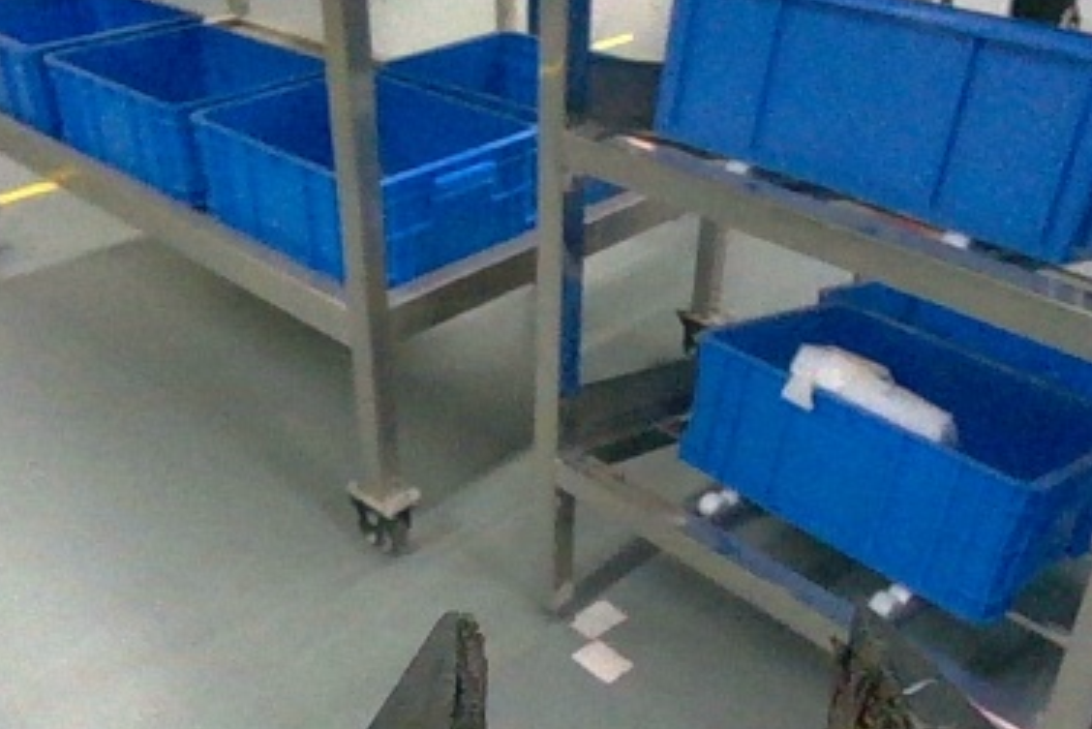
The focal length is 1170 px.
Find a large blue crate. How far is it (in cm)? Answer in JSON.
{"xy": [1049, 143], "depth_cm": 91.9}
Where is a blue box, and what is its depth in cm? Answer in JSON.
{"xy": [451, 167], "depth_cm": 153.7}
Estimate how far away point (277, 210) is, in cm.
161.4
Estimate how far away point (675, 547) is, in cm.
131.6
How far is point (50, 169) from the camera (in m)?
2.031
